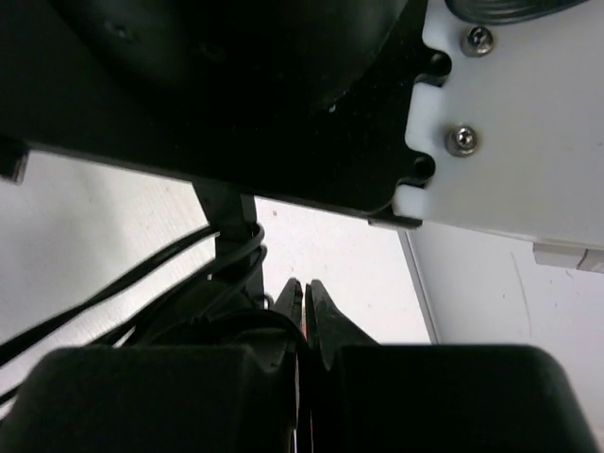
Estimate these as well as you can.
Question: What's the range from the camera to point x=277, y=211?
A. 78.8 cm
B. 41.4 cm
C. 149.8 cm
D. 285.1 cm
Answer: B

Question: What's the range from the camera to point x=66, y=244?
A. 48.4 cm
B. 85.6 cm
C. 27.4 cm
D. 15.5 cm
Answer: C

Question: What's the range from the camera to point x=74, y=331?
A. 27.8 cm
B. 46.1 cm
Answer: A

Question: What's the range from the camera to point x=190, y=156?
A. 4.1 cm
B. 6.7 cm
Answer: B

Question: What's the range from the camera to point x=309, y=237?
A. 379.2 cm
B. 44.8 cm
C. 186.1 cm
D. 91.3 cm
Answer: B

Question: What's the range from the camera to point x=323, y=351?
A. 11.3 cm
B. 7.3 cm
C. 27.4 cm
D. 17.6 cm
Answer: B

